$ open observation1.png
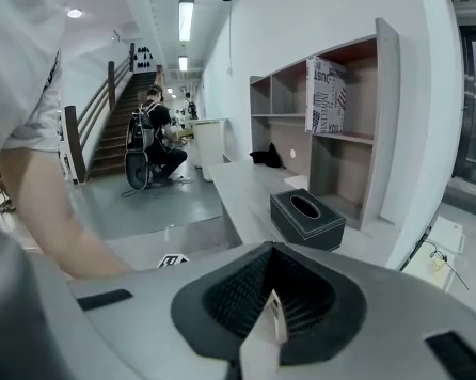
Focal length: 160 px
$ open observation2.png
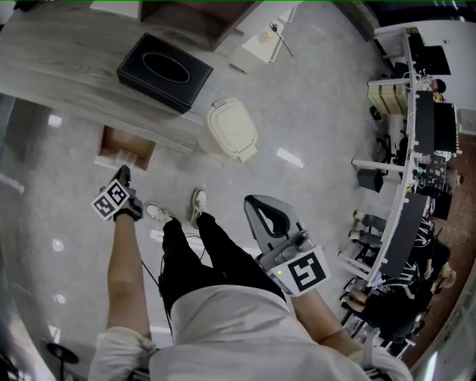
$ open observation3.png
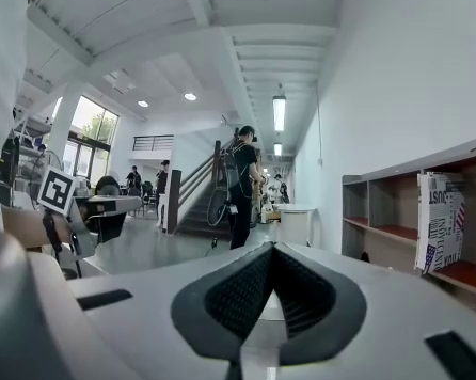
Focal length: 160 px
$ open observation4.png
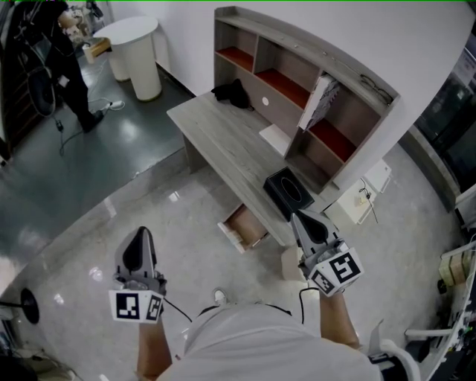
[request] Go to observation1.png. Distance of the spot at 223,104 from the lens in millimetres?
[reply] 2349 mm
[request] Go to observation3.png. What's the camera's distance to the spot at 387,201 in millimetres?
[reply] 528 mm
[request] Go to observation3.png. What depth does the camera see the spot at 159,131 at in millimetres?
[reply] 4857 mm
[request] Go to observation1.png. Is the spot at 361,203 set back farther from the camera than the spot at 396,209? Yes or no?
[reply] Yes
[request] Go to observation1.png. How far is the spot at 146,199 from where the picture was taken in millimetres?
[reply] 1855 mm
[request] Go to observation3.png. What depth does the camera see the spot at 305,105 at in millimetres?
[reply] 2604 mm
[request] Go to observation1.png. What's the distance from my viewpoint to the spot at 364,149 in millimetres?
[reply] 443 mm
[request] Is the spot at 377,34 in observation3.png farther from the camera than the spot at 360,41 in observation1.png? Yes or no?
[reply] Yes
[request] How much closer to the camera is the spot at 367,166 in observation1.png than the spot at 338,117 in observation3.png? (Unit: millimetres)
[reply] 741 mm
